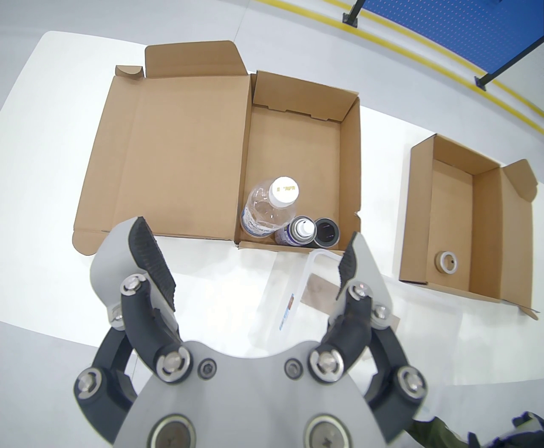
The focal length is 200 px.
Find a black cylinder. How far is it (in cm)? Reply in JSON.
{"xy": [327, 233], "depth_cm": 34.1}
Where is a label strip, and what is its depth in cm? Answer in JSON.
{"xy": [288, 309], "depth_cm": 37.0}
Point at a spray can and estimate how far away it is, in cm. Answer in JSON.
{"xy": [298, 231], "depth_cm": 29.4}
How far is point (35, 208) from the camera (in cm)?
33.9
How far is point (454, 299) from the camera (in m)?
0.436
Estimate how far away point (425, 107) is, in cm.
158.4
